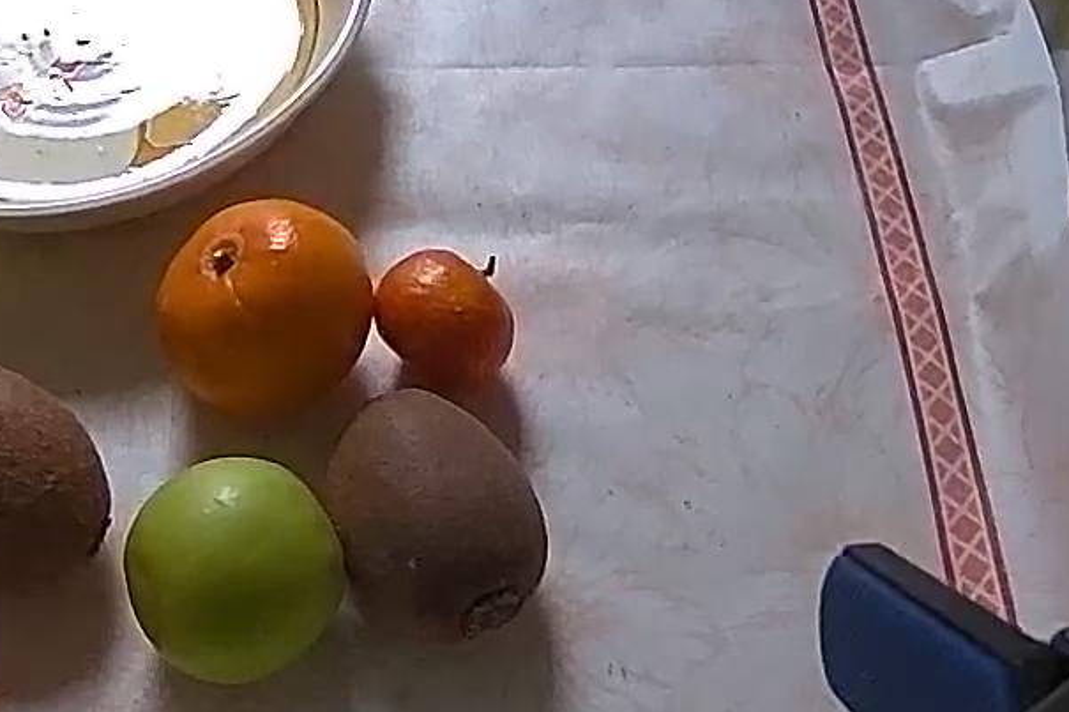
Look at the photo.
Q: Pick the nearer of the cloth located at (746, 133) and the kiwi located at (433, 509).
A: kiwi
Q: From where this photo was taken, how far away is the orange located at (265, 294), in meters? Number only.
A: 0.337
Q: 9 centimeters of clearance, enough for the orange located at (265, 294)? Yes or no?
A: Yes
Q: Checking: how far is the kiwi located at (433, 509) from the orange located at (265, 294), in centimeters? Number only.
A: 7.1
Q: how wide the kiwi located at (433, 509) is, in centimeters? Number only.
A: 4.8
